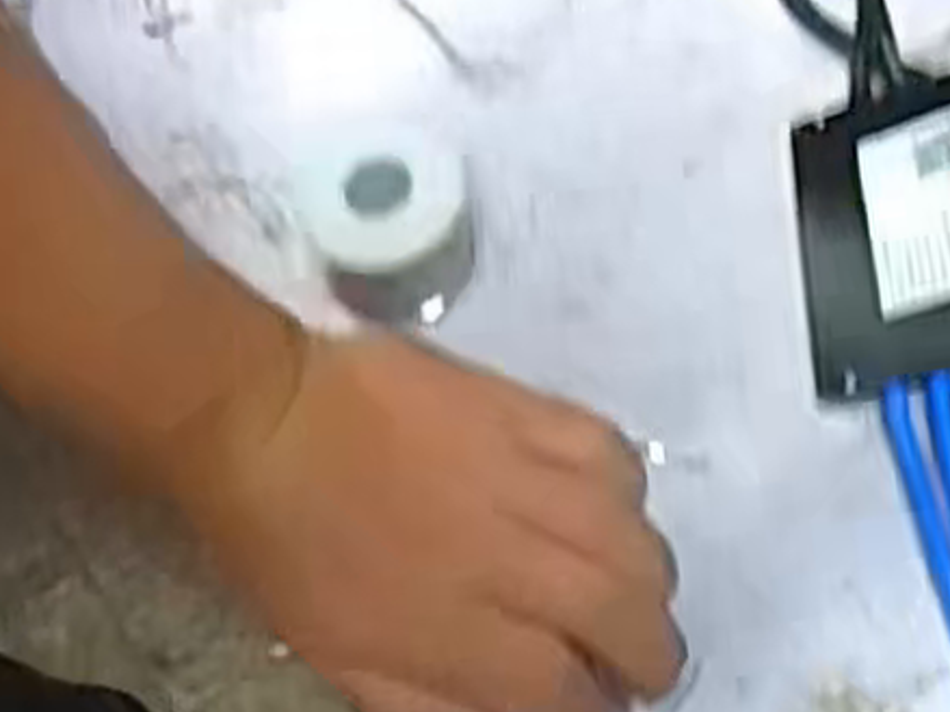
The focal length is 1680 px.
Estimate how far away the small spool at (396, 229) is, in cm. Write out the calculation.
Edge pixels: (400, 129), (401, 331)
Real size ≈ 6.6 cm
Size in the image = √((401 - 400)² + (331 - 129)²) = 202 px
Distance = focal length × real size / size in the image = 1680 × 6.6 / 202 = 54.9 cm
